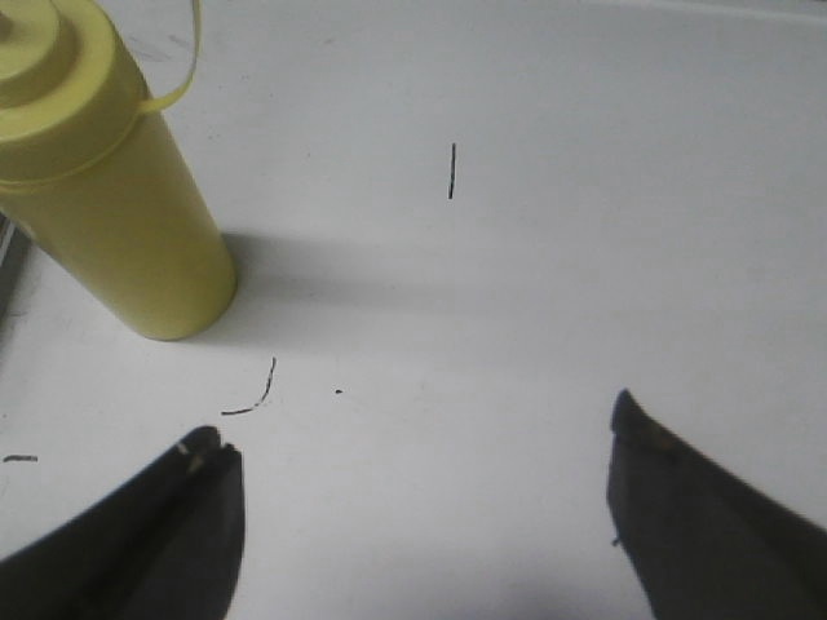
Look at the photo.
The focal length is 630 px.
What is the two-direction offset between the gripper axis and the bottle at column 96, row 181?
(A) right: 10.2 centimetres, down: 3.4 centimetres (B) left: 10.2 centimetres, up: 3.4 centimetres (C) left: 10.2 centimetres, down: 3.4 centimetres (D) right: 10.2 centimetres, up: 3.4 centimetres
B
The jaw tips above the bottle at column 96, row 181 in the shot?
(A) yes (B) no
B
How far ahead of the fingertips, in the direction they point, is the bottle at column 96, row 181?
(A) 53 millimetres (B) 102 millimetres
B
